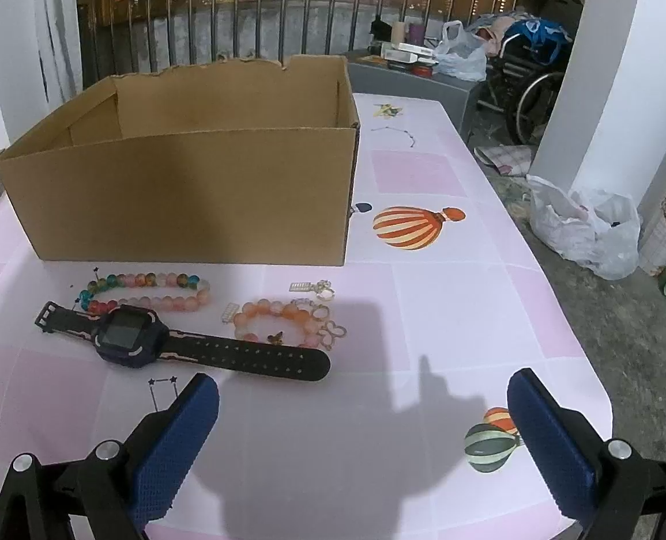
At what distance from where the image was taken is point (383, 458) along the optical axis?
148 mm

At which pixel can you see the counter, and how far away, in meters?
[421,300], 0.220 meters

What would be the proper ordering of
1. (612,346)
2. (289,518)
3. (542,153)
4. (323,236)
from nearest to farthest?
(289,518), (323,236), (612,346), (542,153)

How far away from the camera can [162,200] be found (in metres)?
0.207

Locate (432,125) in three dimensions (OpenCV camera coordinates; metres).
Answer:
(0.134, -0.200, 0.445)

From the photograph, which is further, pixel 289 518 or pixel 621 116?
pixel 621 116

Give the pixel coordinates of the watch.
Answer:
(132, 338)

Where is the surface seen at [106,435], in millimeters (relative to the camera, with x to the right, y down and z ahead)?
(-119, 84, 141)

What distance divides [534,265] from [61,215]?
376 millimetres

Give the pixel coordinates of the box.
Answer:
(190, 185)

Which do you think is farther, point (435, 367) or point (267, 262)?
point (267, 262)

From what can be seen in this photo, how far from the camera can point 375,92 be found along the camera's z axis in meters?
1.129

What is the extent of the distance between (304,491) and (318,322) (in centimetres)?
9.7

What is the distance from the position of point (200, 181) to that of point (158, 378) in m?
0.116

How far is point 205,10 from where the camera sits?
5.623ft

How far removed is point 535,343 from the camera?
19.8cm

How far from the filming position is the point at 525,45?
1202mm

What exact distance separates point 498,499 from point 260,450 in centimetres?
11.7

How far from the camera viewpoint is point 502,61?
129.3 centimetres

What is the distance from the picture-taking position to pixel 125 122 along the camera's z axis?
39.4 centimetres
